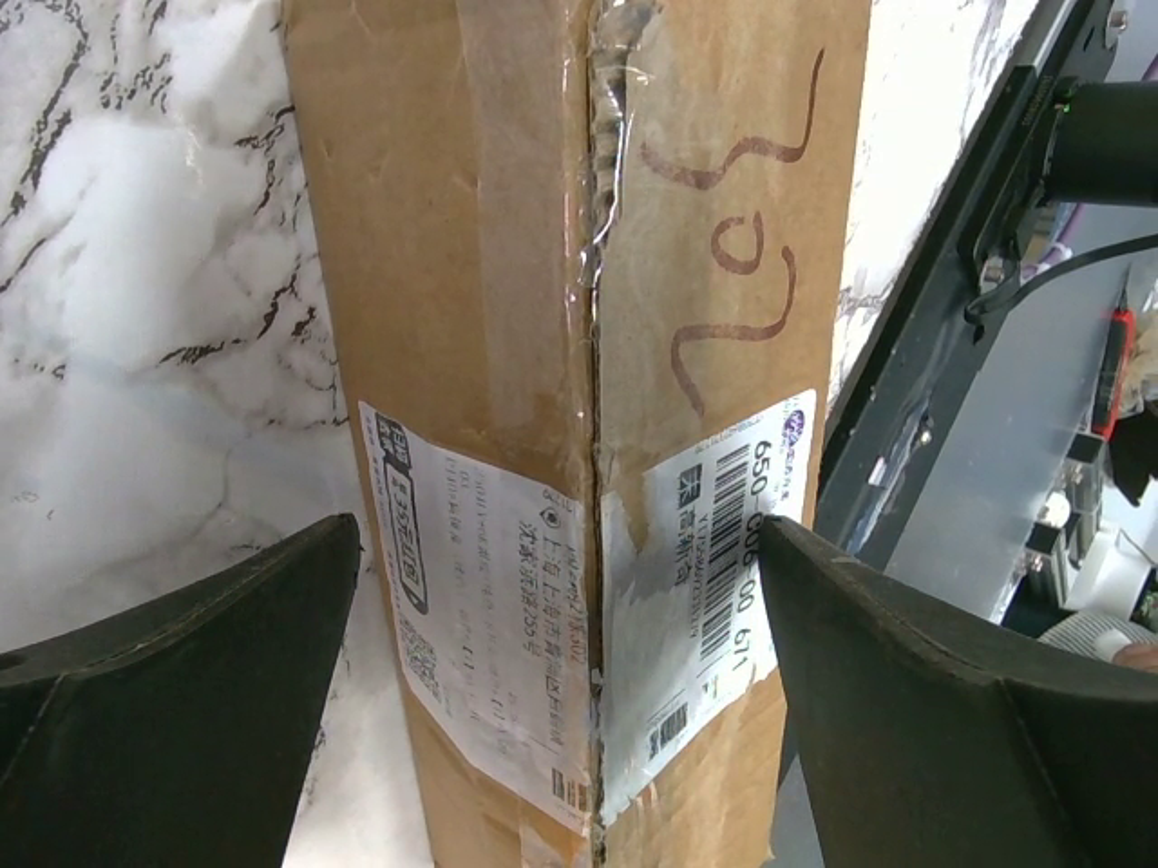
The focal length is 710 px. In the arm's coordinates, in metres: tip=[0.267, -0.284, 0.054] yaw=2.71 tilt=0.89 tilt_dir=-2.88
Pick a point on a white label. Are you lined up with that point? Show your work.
White label: pixel (690, 637)
Spot straight below the gripper: (553, 531)
Gap right in the image ≈ 0.007 m
Gap up in the image ≈ -0.013 m
Image right, in the arm's axes = (cos(yaw), sin(yaw)) = (cos(2.71), sin(2.71)) = (-0.908, 0.418)
Image up, in the arm's axes = (-sin(yaw), cos(yaw)) = (-0.418, -0.908)
Move = gap right × image right + gap up × image up = 0.007 × (-0.908, 0.418) + (-0.013) × (-0.418, -0.908) = (-0.001, 0.015) m
Target = tip + move = (0.267, -0.284) + (-0.001, 0.015) = (0.266, -0.269) m
Distance to move = √((-0.001)² + 0.015²) = 0.015 m
Lined up (within 0.02 m)? 0.015 < 0.02, so yes
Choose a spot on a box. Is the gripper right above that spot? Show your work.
Box: pixel (581, 203)
Spot straight below the gripper: (553, 531)
Gap right in the image ≈ -0.024 m, ignoring height (the point only appears right of the landing spot because of the viewpoint)
Gap up in the image ≈ 0.067 m
Image right, in the arm's axes = (cos(yaw), sin(yaw)) = (cos(2.71), sin(2.71)) = (-0.908, 0.418)
Image up, in the arm's axes = (-sin(yaw), cos(yaw)) = (-0.418, -0.908)
Move = gap right × image right + gap up × image up = -0.024 × (-0.908, 0.418) + 0.067 × (-0.418, -0.908) = (-0.006, -0.071) m
Target = tip + move = (0.267, -0.284) + (-0.006, -0.071) = (0.261, -0.355) m
Distance to move = √((-0.006)² + (-0.071)²) = 0.071 m
Lined up (within 0.02 m)? 0.071 ≥ 0.02, so no
